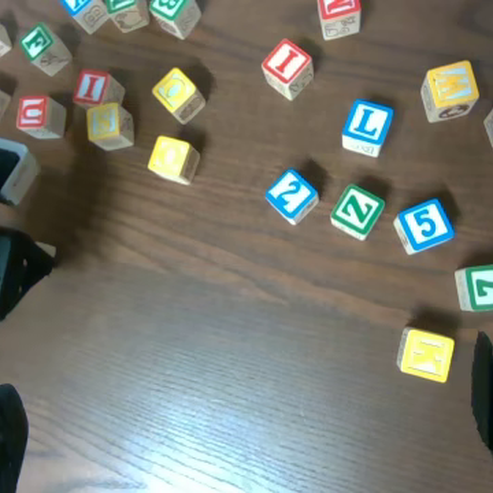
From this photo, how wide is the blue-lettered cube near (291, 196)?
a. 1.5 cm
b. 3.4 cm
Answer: b.
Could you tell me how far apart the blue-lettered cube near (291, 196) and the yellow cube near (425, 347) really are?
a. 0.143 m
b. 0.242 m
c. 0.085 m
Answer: a.
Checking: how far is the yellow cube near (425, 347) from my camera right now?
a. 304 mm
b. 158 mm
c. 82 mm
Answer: a.
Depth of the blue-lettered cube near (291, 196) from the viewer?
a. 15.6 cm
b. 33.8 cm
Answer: b.
